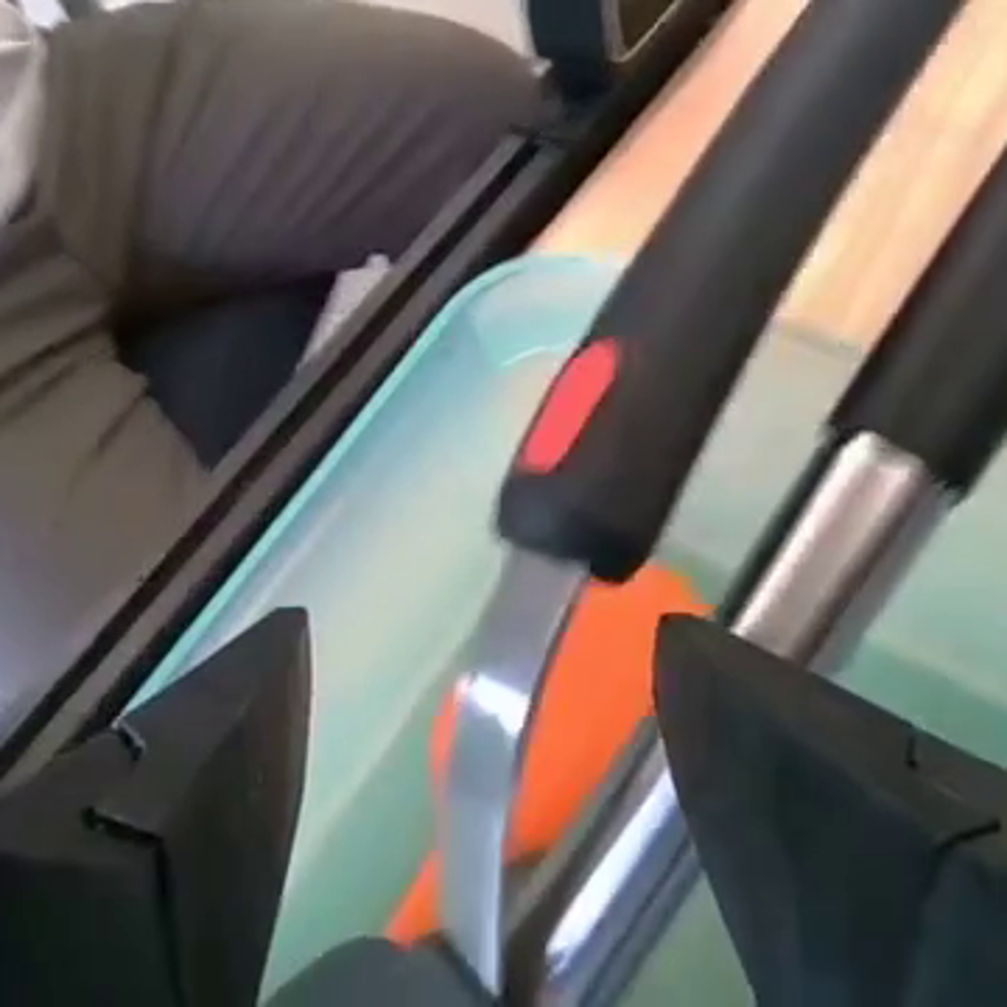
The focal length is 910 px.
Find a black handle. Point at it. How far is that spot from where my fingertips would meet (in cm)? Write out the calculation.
Where the fingertips would meet: at (494, 655), depth ≈ 10.9 cm
Black handle: at (613, 443), depth ≈ 10.2 cm
Ahead = object depth - fingertip depth = 10.2 - 10.9 = -0.7 cm
Right of the fingertips ≈ 1.3 cm
Down from the fingertips ≈ -2.5 cm
Straight-line distance = √(ahead² + right² + down²) = √((-0.7)² + 1.3² + (-2.5)²) = 2.9 cm
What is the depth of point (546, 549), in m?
0.105
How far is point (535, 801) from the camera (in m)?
0.156
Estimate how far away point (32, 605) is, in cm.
51.1
